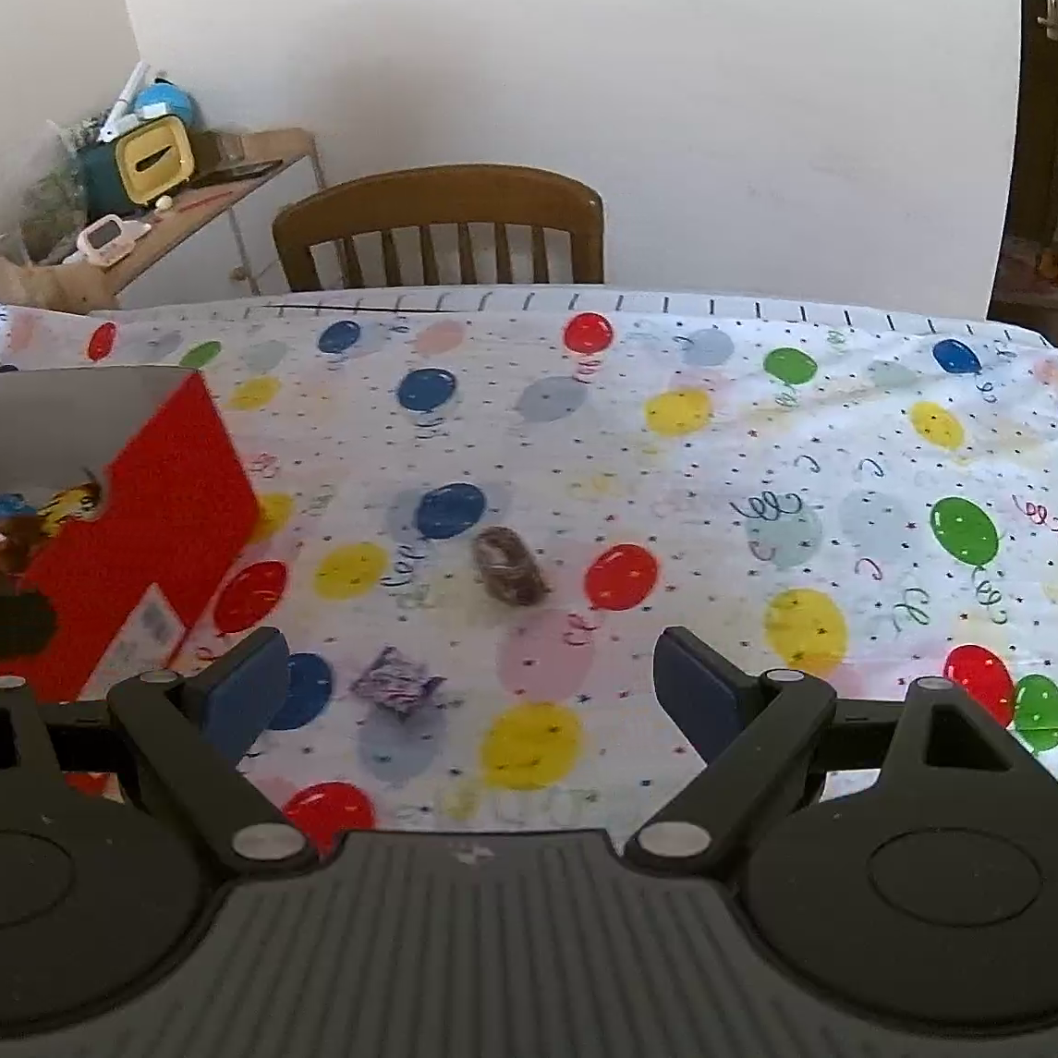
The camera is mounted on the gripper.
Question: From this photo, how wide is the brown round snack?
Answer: For the brown round snack, the width is 3cm.

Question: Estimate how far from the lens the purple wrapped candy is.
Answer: Relative to the camera, the purple wrapped candy sits at a depth of 30cm.

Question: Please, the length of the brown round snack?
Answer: Taking its longest dimension, the brown round snack measures about 4cm.

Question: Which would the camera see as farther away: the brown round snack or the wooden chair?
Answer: Between the brown round snack and the wooden chair, the more distant from the lens is the wooden chair.

